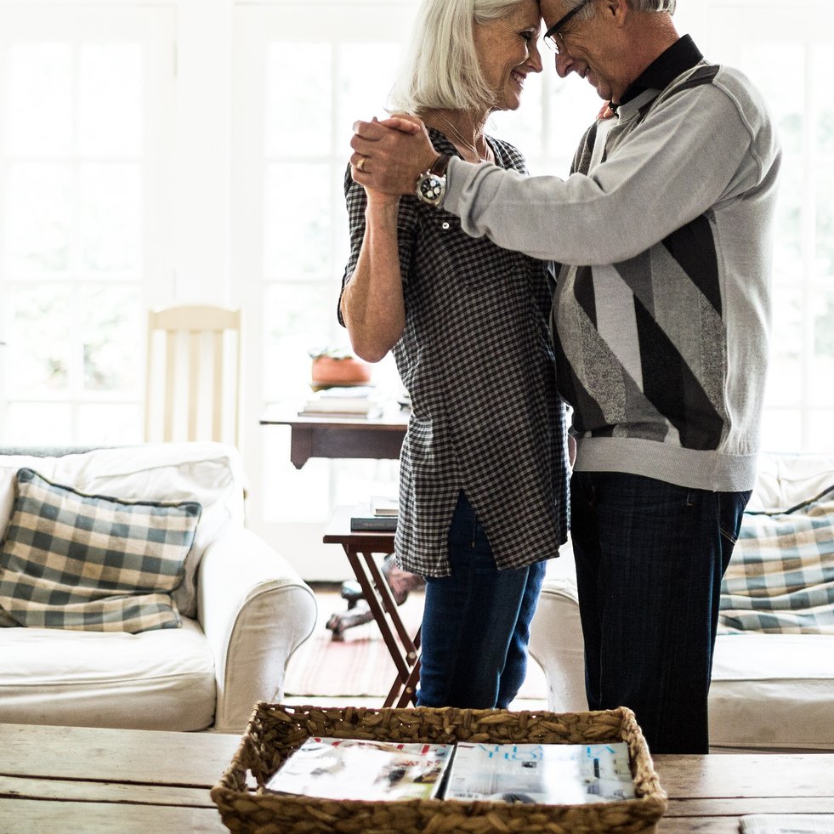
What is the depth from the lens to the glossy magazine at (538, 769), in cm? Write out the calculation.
Edge pixels: (448, 772), (632, 773)
True size across the view ≈ 20.9 cm
Size in the image = √((632 - 448)² + (773 - 772)²) = 184 px
Focal length ≈ 1300 px
Distance from the camera = focal length · true size / size in the image = 1300 · 20.9 / 184 = 147.7 cm
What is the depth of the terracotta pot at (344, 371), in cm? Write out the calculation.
Edge pixels: (310, 372), (369, 368)
True size across the view ≈ 16.9 cm
Size in the image = √((369 - 310)² + (372 - 368)²) = 59 px
Distance from the camera = focal length · true size / size in the image = 1300 · 16.9 / 59 = 372.4 cm
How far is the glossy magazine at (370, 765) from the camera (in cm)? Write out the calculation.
Edge pixels: (279, 767), (443, 777)
True size across the view ≈ 18.9 cm
Size in the image = √((443 - 279)² + (777 - 767)²) = 164 px
Distance from the camera = focal length · true size / size in the image = 1300 · 18.9 / 164 = 149.8 cm
